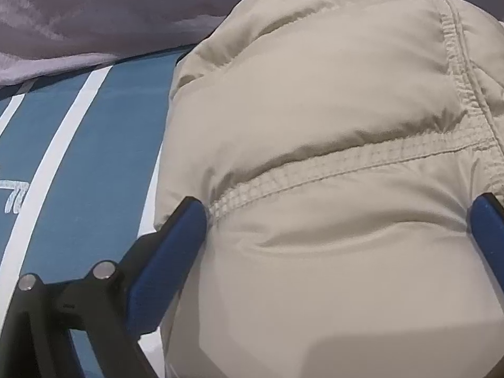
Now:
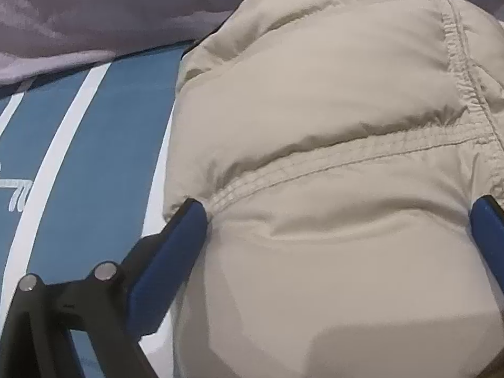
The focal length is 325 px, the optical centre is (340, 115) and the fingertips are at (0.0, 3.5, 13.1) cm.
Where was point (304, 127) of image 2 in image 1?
[297, 136]
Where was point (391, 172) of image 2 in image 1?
[387, 182]
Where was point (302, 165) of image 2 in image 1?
[295, 175]
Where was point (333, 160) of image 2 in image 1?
[327, 169]
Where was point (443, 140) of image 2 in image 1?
[442, 147]
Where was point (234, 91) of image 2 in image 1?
[231, 96]
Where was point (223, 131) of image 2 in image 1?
[217, 138]
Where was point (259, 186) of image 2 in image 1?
[253, 197]
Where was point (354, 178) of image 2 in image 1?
[349, 188]
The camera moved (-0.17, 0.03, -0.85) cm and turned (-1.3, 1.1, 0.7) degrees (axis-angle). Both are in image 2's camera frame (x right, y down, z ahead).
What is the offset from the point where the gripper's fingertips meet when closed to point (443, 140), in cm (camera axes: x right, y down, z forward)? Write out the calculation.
In image 1: (442, 147)
Lens distortion: small
Corrected for the turn = (442, 147) rotated by (1.3, -1.1, -0.7) degrees = (435, 138)
Shift in x = 435 − 443 = -8 px, too small to triangulate
Depth ≈ 12.6 cm
Right of the camera ≈ 4.2 cm
Down from the camera ≈ 1.0 cm
Offset = (right, down, depth) − fingertips = (4.2, 1.0, 12.6) − (0.0, 3.5, 13.1) = (4.2, -2.5, -0.5) cm
If I closed now, would that point be between the fingertips? no
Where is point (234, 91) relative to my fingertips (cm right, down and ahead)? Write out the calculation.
In image 1: (231, 96)
Lens distortion: too large to triangulate
Depth ≈ 14.3 cm
Right of the camera ≈ -4.9 cm
Down from the camera ≈ -1.1 cm
Offset = (right, down, depth) − fingertips = (-4.9, -1.1, 14.3) − (0.0, 3.5, 13.1) = (-4.9, -4.6, 1.2) cm
If I closed now, would that point be between the fingertips? no
